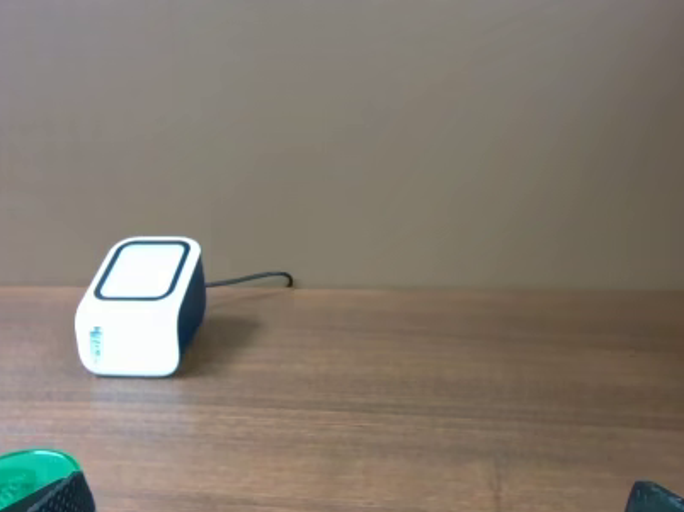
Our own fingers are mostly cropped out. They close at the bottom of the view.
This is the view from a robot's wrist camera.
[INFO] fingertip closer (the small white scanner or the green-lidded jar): the green-lidded jar
